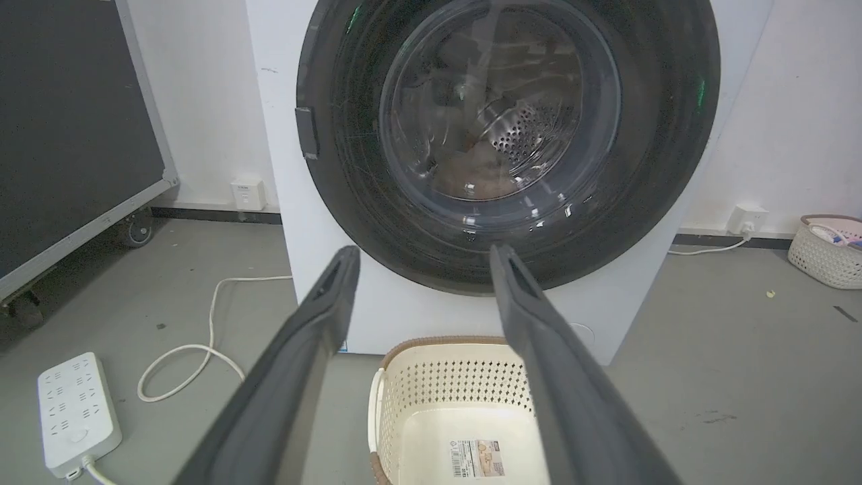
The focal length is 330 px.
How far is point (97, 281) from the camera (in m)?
0.815
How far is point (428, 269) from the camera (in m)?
0.484
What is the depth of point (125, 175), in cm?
84.0
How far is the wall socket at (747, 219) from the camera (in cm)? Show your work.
Real size ≈ 10.6 cm
Opposite edges: (741, 235), (753, 204)
Size in the image = √((753 - 741)² + (235 - 204)²) = 33 px
Depth = focal length × real size / size in the image = 330 × 10.6 / 33 = 106.0 cm
